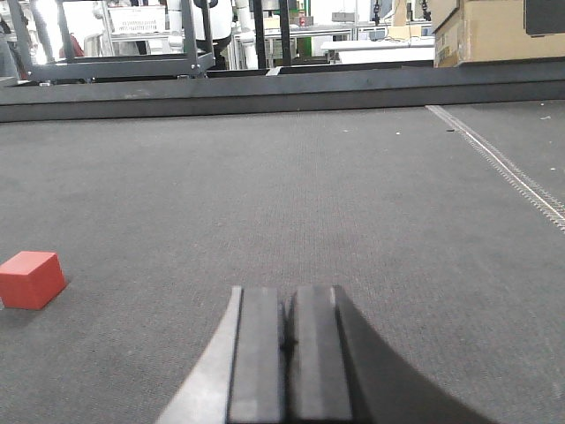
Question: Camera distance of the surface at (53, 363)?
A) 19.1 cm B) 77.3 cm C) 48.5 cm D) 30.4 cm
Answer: D)

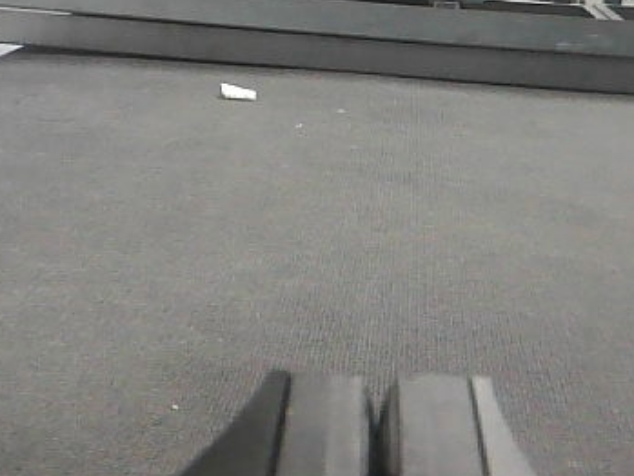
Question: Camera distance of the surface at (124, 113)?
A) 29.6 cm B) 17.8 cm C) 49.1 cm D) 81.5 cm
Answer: D)

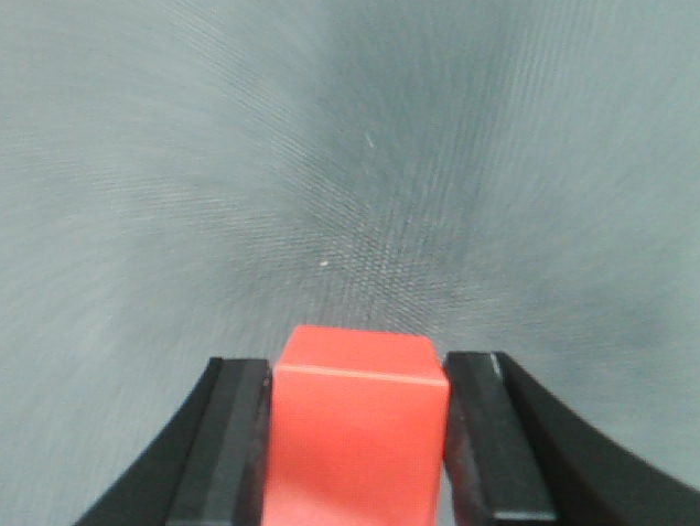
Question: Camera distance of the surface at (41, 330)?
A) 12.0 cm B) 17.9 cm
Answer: B)

